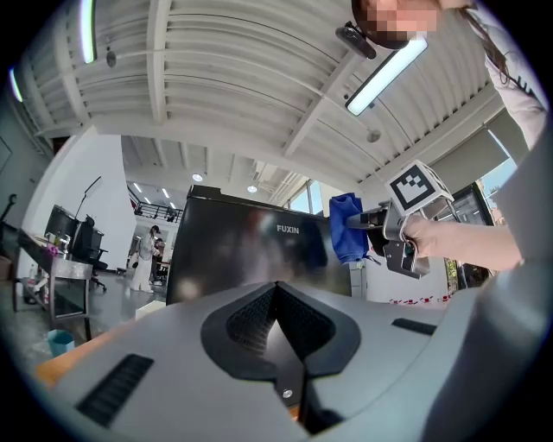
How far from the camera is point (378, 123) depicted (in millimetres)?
1346

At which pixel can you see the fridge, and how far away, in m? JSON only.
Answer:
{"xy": [243, 260], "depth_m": 0.218}

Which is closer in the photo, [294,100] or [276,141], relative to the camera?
[294,100]

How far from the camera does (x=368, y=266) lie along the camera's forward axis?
2.220 meters

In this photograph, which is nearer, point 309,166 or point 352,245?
point 352,245

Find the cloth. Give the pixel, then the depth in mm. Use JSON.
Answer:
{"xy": [346, 237], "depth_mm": 250}

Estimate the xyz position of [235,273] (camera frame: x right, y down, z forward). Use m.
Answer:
(-0.067, 0.090, 0.206)

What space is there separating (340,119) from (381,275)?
2713 mm

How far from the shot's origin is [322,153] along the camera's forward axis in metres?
2.018

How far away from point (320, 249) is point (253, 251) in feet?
0.508

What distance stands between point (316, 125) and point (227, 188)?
217.93 inches

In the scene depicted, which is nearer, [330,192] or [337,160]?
[337,160]

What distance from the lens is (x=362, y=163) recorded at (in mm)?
2130

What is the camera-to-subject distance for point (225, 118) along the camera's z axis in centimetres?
148.0

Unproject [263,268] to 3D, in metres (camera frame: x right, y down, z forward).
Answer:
(-0.020, 0.087, 0.227)

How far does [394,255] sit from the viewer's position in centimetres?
15.9

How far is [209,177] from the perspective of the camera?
5.907 metres

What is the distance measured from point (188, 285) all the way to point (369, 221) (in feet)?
1.061

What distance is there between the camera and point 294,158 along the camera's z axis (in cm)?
195.6
